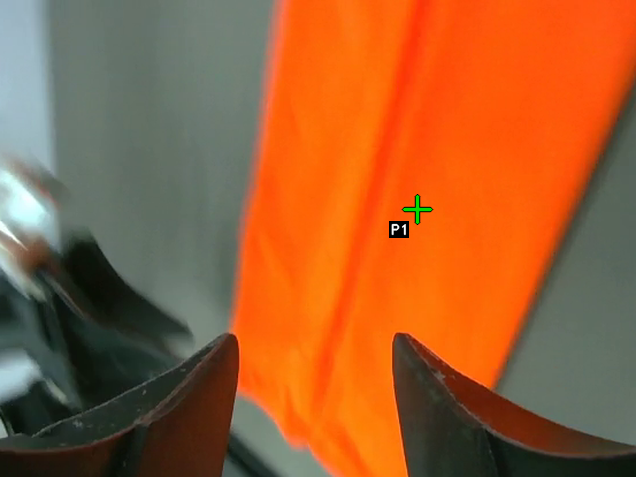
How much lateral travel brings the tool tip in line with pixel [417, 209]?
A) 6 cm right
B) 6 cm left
A
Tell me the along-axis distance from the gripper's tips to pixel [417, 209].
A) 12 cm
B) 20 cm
A
